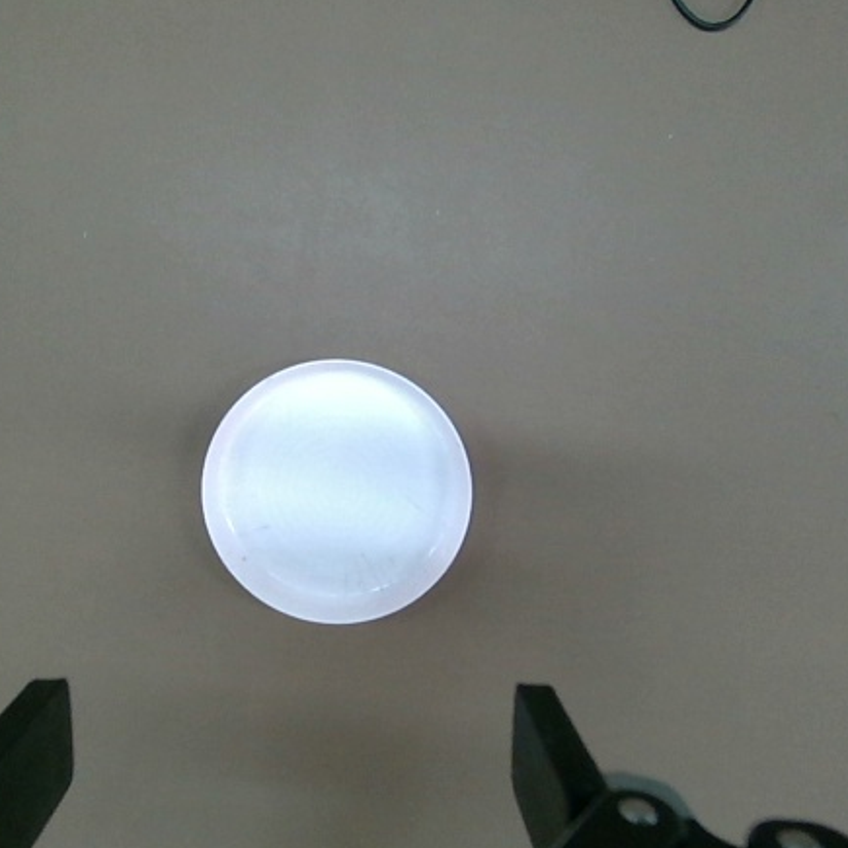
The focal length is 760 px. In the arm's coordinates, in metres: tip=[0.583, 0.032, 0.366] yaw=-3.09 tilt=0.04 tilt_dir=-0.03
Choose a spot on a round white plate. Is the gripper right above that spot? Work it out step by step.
Round white plate: at (338, 468)
Spot straight below the gripper: (352, 455)
Offset right in the picture ≈ -0.011 m
Offset up in the picture ≈ -0.009 m
Picture right, in the arm's axes = (cos(yaw), sin(yaw)) = (cos(-3.09), sin(-3.09)) = (-0.999, -0.052)
Picture up, in the arm's axes = (-sin(yaw), cos(yaw)) = (0.052, -0.999)
Move = offset right × picture right + offset up × picture up = -0.011 × (-0.999, -0.052) + (-0.009) × (0.052, -0.999) = (0.011, 0.010) m
Target = tip + move = (0.583, 0.032) + (0.011, 0.010) = (0.594, 0.042) m
Length of the move = √(0.011² + 0.010²) = 0.015 m
Lined up (within 0.02 m)? 0.015 < 0.02, so yes
